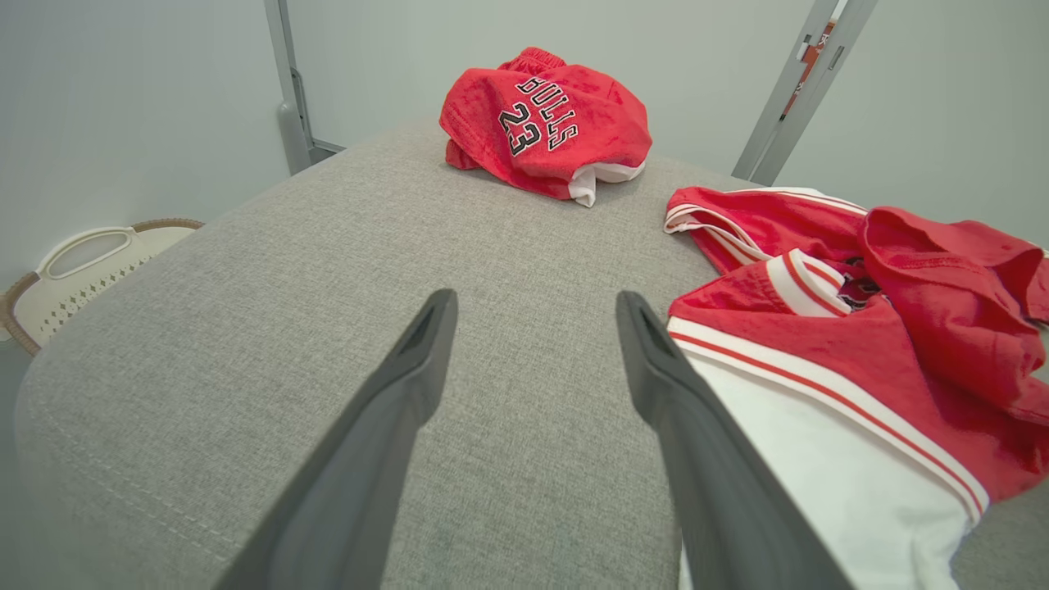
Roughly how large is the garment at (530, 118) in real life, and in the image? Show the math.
Real size ≈ 16.9 cm
Opposite edges: (449, 92), (645, 156)
Size in pixels = √((645 − 449)² + (156 − 92)²) = 206 px
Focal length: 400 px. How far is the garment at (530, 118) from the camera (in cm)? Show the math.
Distance from the camera = focal length × real size ÷ size in pixels = 400 × 16.9 ÷ 206 = 32.8 cm
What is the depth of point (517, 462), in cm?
17.7
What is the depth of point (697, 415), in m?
0.07
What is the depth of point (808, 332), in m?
0.20
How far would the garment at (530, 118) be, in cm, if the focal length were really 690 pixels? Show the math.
Distance from the camera = focal length × real size ÷ size in pixels = 690 × 16.9 ÷ 206 = 56.6 cm
